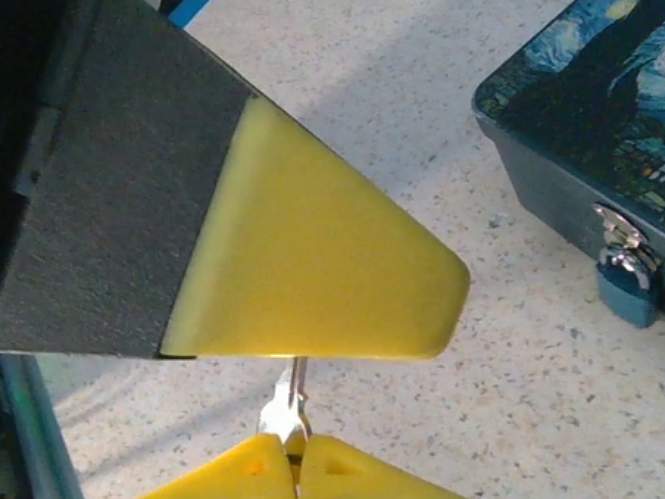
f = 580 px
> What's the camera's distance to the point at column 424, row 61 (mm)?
398 mm.
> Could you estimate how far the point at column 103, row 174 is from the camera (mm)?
75 mm.
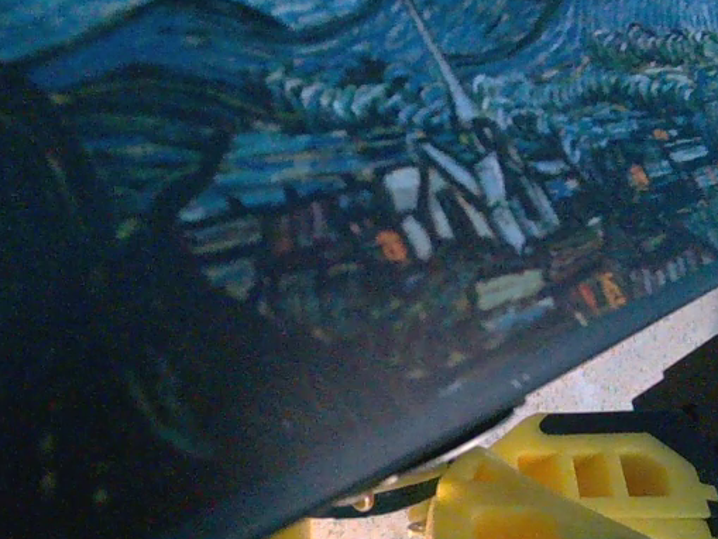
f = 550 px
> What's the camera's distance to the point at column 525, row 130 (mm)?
69 mm.
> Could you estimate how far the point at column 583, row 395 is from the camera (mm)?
304 mm.
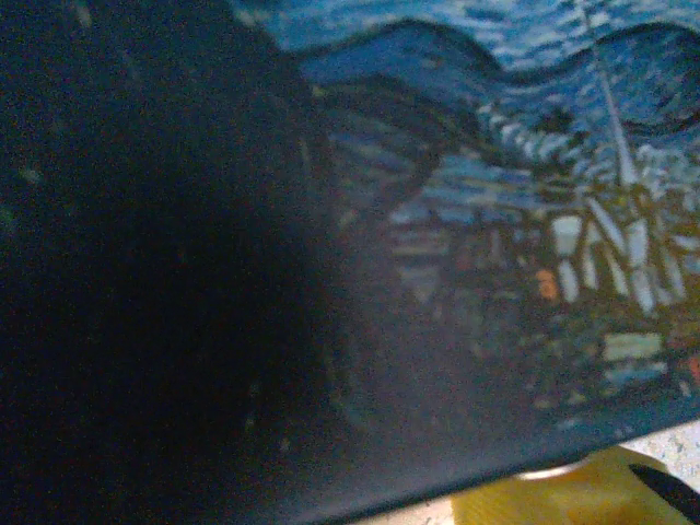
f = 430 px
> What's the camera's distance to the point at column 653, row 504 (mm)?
54 mm.
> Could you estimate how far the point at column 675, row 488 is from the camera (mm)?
57 mm.
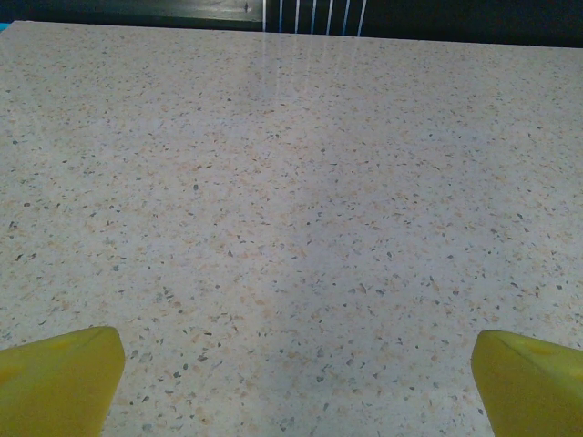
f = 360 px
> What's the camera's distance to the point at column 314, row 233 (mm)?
210 mm.
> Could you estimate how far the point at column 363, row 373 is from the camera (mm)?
159 mm.
